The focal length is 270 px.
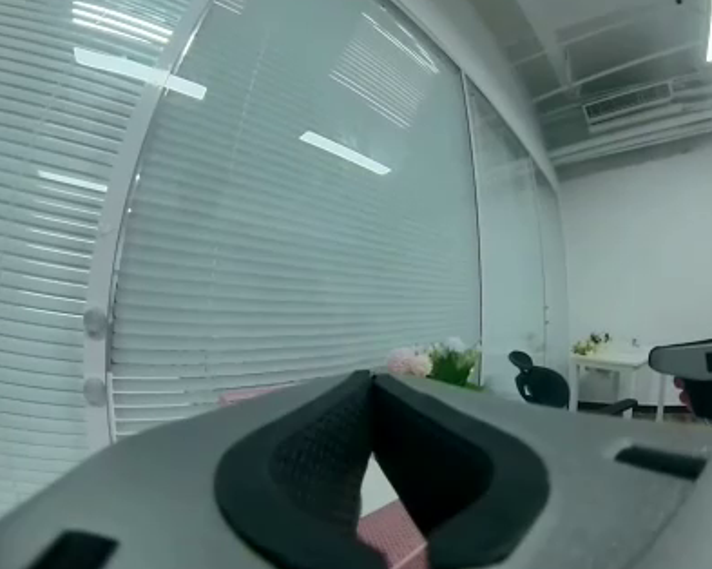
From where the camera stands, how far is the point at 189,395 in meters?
0.397

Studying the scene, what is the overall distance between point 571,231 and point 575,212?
22.7cm

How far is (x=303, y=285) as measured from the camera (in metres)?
0.532

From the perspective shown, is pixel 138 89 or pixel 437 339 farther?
pixel 437 339

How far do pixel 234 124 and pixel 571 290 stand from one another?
3.348 m

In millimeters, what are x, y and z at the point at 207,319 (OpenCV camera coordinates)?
(-240, 61, 419)

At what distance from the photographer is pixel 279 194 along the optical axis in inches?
19.68

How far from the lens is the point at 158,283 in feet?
1.218

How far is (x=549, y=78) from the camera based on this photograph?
6.514 ft

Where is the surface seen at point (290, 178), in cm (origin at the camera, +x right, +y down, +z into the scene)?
(-13.3, -21.0, 51.3)

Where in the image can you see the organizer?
(401, 562)

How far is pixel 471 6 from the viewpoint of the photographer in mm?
1428

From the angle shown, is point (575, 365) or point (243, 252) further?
point (575, 365)

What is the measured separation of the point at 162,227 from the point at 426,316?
2.220ft

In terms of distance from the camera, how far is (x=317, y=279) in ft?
1.815

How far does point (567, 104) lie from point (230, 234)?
3736 millimetres

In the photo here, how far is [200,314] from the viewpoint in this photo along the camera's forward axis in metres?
0.412
